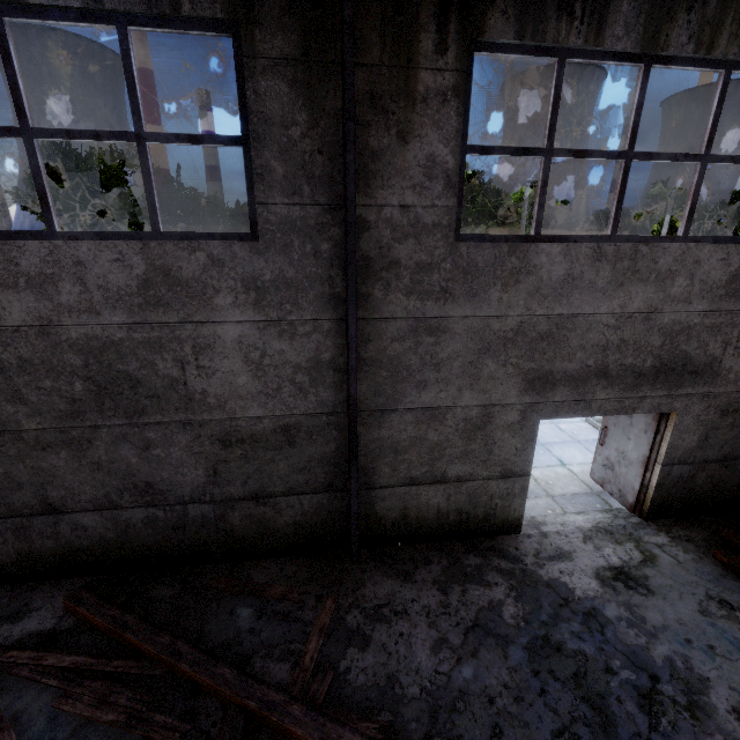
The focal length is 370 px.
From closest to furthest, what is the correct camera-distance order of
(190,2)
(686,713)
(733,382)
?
(190,2) → (686,713) → (733,382)

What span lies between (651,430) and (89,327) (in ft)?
28.5

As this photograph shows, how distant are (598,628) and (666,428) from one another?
343 cm

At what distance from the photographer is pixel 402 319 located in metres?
4.94

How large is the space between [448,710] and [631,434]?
553 cm

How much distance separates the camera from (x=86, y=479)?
507 centimetres

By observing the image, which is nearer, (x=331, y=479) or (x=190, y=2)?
(x=190, y=2)

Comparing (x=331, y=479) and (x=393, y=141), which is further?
(x=331, y=479)

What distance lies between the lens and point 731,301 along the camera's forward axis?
551cm

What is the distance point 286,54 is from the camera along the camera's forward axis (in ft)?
12.6

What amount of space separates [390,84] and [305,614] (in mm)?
6625

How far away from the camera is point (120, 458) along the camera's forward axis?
5.04 m

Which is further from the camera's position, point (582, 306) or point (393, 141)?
point (582, 306)

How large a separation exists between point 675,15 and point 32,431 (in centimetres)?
920

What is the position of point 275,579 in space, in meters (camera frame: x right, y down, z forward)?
(-1.42, 3.15, 5.56)

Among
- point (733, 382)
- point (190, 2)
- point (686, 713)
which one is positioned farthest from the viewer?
point (733, 382)

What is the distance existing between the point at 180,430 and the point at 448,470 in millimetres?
3951

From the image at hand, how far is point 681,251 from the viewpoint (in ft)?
16.9

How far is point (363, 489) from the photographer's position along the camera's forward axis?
5730mm

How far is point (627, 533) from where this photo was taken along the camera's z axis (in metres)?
6.48

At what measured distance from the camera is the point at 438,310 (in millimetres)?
4961

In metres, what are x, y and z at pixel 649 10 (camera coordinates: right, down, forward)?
(3.14, -4.03, 4.16)

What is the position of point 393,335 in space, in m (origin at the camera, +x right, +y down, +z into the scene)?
(0.32, -0.46, 4.99)
